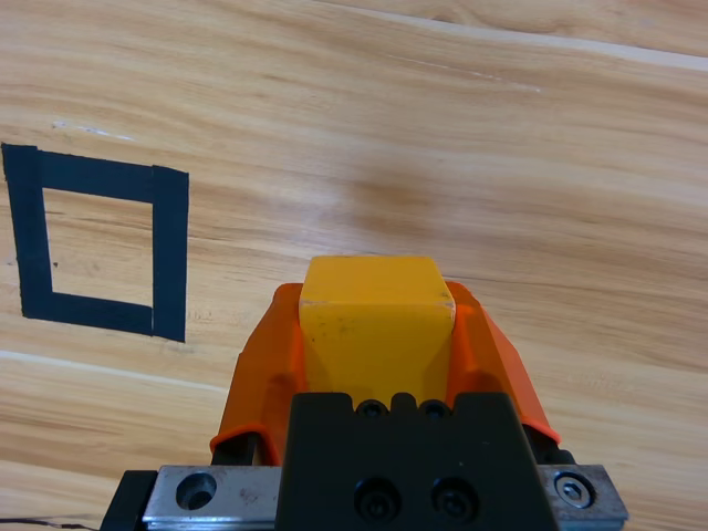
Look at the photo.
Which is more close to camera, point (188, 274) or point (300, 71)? point (300, 71)
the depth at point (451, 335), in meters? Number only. 0.122
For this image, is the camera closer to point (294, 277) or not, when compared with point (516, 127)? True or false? false
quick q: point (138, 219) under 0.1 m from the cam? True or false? false
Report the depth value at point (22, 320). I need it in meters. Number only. 0.265
